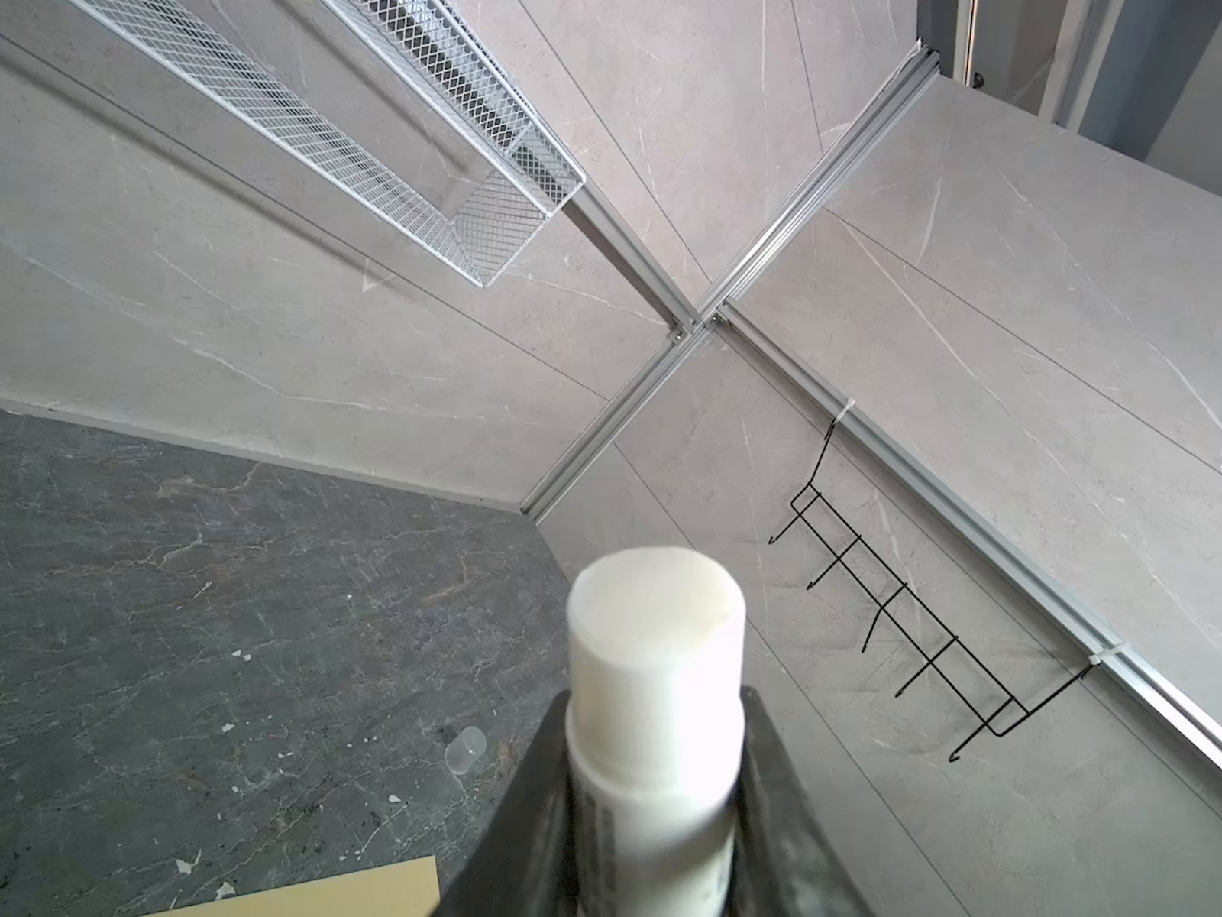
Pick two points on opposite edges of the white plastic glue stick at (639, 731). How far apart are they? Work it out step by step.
Actual span ≈ 2.3 cm
Opposite edges: (566, 731), (742, 732)
Span in pixels = √((742 - 566)² + (732 - 731)²) = 176 px
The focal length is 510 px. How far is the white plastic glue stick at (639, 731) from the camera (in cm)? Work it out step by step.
Depth = focal length · actual span / span in pixels = 510 · 2.3 / 176 = 6.7 cm
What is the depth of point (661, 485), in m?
0.850
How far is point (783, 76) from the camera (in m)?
0.669
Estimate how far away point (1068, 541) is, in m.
0.595
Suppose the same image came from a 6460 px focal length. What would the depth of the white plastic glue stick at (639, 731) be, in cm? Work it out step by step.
Depth = focal length · actual span / span in pixels = 6460 · 2.3 / 176 = 84.4 cm
